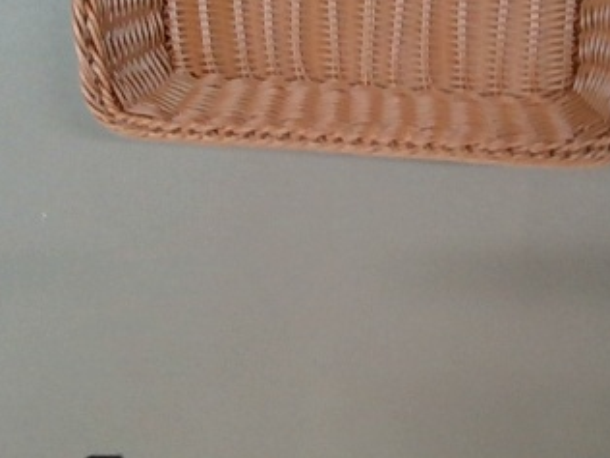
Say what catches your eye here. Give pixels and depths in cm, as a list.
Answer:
- basket (371, 126): 45.9 cm

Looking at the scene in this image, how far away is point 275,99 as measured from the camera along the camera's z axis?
48.9cm

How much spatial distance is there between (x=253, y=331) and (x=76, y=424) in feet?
0.53

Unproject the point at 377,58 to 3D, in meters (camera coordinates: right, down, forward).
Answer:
(0.048, -0.112, 0.491)

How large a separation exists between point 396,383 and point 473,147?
7.88 inches

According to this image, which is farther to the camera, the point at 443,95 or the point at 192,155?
the point at 192,155

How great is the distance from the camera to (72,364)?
0.59 metres

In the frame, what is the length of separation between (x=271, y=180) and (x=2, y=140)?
19.2 cm

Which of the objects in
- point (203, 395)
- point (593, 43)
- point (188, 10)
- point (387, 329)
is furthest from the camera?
point (203, 395)

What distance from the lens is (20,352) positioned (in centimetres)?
59.3

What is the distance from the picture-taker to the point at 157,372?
58.0cm

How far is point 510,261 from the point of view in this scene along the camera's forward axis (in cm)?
51.6

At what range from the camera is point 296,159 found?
522 millimetres

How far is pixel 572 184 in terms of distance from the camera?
1.626 ft

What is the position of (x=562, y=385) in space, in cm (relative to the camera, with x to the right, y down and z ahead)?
(18.9, 11.5, 53.3)

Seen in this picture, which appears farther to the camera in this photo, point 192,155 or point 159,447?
point 159,447

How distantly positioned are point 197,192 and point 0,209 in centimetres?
14.6

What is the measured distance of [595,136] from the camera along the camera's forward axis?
0.43 metres
